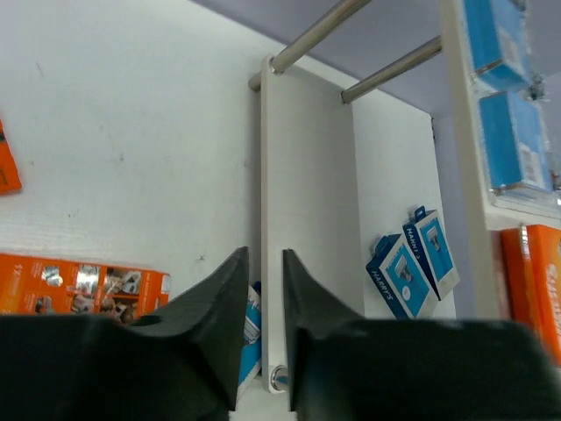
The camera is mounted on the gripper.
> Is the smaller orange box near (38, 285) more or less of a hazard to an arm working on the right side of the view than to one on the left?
Less.
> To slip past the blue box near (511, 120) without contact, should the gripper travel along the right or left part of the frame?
Left.
